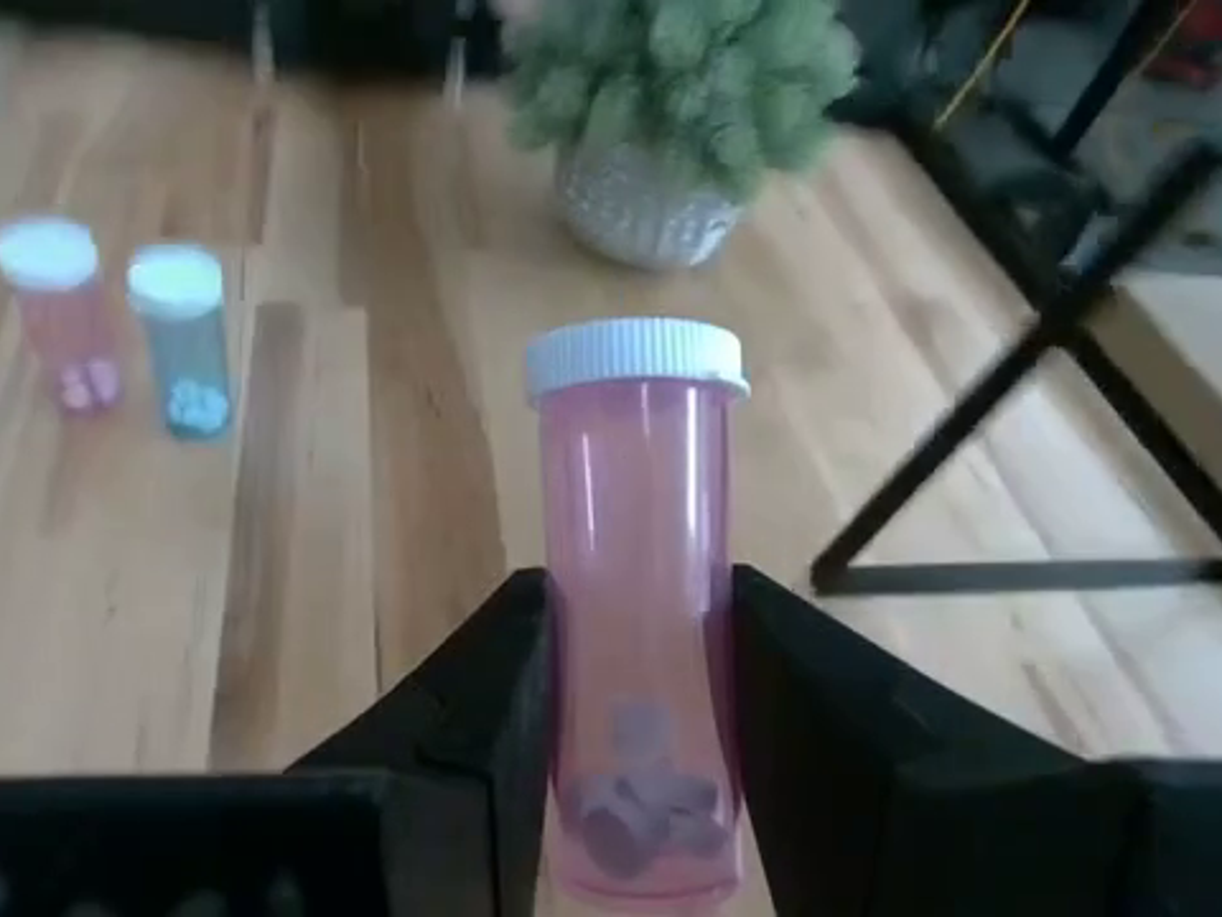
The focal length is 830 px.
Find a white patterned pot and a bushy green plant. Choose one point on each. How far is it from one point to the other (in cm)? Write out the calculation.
White patterned pot: at (658, 225), depth ≈ 37.2 cm
Bushy green plant: at (703, 80), depth ≈ 32.0 cm
Gap in the image plane ≈ 4.4 cm
Depth gap = 37.2 - 32.0 = 5.2 cm
Total distance = √(gap in the image plane² + depth gap²) = √(4.4² + 5.2²) = 6.8 cm
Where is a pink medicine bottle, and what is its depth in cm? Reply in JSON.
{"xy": [635, 378], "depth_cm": 9.5}
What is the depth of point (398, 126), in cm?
45.3
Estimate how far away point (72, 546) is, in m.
0.248
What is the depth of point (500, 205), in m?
0.421
